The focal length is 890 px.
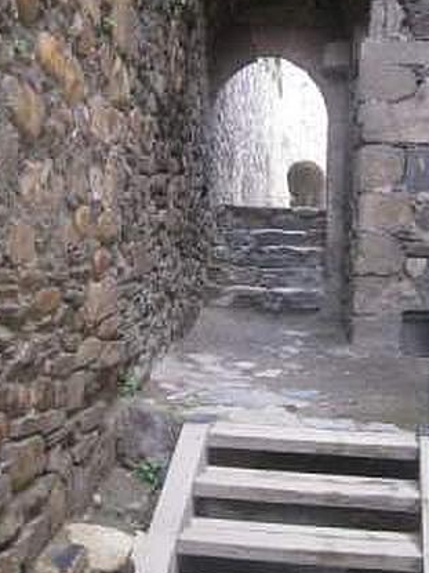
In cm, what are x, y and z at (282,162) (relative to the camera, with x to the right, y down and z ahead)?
(137, -252, 1786)

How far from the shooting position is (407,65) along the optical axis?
5411mm

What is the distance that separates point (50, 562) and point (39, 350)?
645 millimetres

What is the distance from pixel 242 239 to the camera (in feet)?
27.7

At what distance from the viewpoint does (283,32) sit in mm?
6549

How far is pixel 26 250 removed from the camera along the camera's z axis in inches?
99.4

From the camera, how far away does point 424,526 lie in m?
2.90

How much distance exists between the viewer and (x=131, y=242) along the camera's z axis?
3.77 m

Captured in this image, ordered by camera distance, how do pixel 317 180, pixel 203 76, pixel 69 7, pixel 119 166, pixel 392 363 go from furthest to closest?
1. pixel 317 180
2. pixel 203 76
3. pixel 392 363
4. pixel 119 166
5. pixel 69 7

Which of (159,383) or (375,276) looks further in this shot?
(375,276)

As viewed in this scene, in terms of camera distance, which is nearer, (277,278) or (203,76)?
(203,76)

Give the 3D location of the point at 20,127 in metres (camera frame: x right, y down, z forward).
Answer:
(-0.54, -0.44, 2.43)

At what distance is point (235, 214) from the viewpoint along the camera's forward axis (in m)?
8.92

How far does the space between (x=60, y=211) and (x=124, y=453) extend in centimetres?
113

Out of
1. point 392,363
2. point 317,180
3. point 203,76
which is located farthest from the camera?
point 317,180

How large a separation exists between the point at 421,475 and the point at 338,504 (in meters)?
0.30

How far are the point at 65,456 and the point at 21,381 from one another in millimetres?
507

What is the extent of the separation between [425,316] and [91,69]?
2.90 metres

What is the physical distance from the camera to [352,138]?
19.4ft

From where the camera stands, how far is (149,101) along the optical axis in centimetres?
409

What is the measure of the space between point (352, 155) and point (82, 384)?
338 cm

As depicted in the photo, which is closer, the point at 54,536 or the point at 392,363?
the point at 54,536

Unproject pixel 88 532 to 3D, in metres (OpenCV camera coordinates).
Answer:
(-0.41, 0.81, 2.98)
